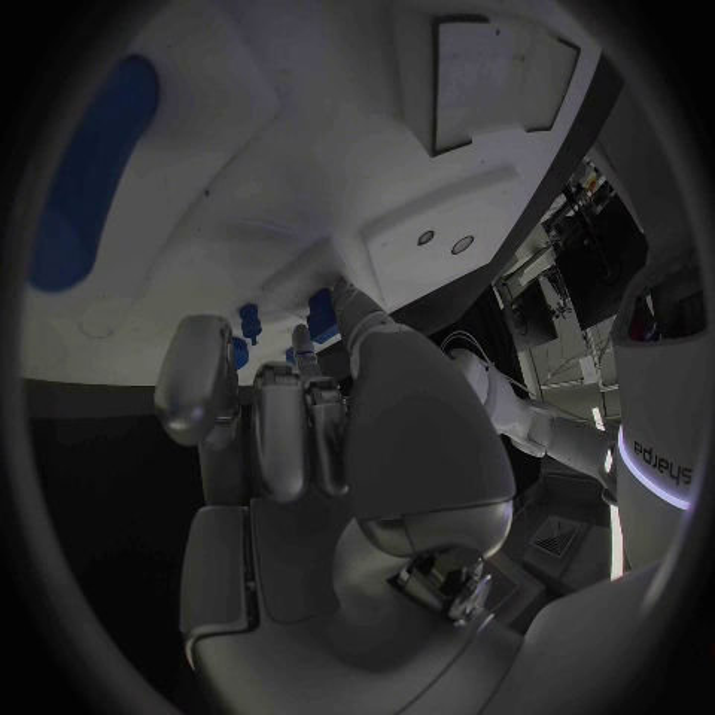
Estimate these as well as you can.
1. distance from camera to pixel (304,207)? Report lengths in meters. Return JSON.
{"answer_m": 0.081}
2. how about pixel (450,152), is it farther than 0.05 m from the camera
Return JSON.
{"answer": true}
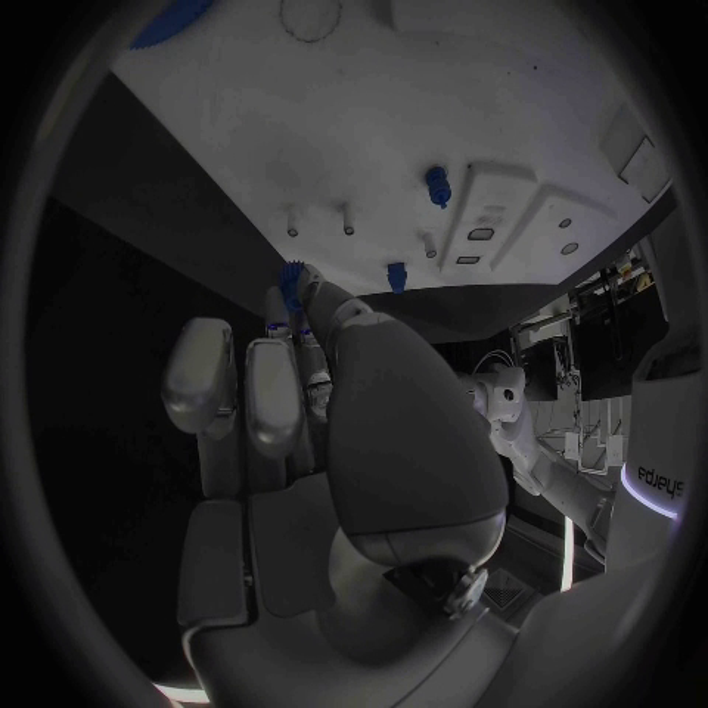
3. distance from camera to pixel (270,244)? Report lengths in meters. Return JSON.
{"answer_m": 0.165}
4. how about pixel (334,165), is it farther than 0.2 m from the camera
Return JSON.
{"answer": false}
